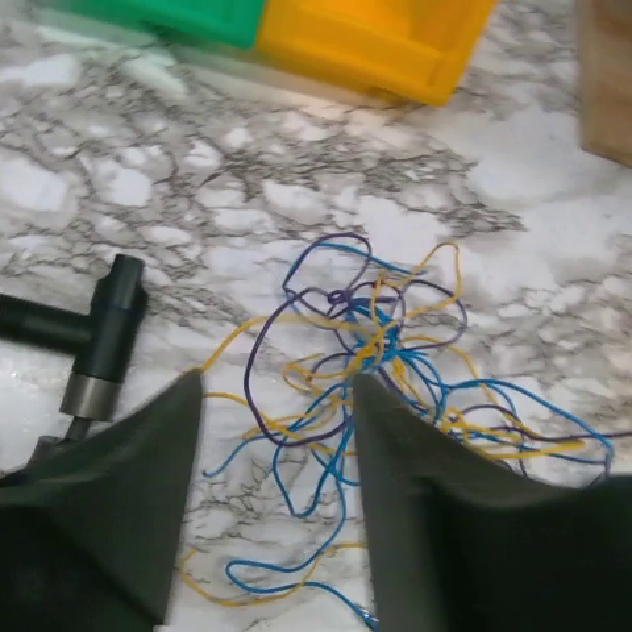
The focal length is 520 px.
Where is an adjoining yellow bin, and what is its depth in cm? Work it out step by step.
Position in the image: (403, 46)
Edge pixels: (265, 52), (470, 52)
Apparent size = 470 - 265 = 205 px
Physical size ≈ 11.7 cm
Distance from the camera = focal length · physical size / apparent size = 520 · 11.7 / 205 = 29.7 cm
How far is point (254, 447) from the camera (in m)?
0.26
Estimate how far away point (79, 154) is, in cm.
26.1
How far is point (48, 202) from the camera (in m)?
0.25
